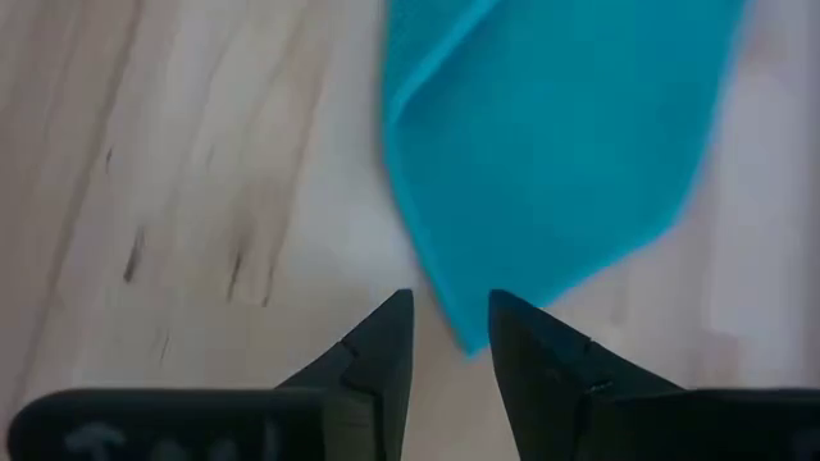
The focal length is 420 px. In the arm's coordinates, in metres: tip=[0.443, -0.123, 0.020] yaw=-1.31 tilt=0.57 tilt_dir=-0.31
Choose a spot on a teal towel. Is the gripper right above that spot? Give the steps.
Teal towel: pixel (551, 94)
Going straight down, the gripper lands at: (415, 298)
Gap right in the image ~ 0.052 m
Gap up in the image ~ 0.076 m
Image right, in the arm's axes = (cos(yaw), sin(yaw)) = (cos(-1.31), sin(-1.31)) = (0.258, -0.966)
Image up, in the arm's axes = (-sin(yaw), cos(yaw)) = (0.966, 0.258)
Move = gap right * image right + gap up * image up = 0.052 * (0.258, -0.966) + 0.076 * (0.966, 0.258) = (0.087, -0.031) m
Target = tip + move = (0.443, -0.123) + (0.087, -0.031) = (0.530, -0.154) m
Length of the move = sqrt(0.087**2 + (-0.031)**2) = 0.092 m
Lined up (within 0.02 m)? 0.092 >= 0.02, so no
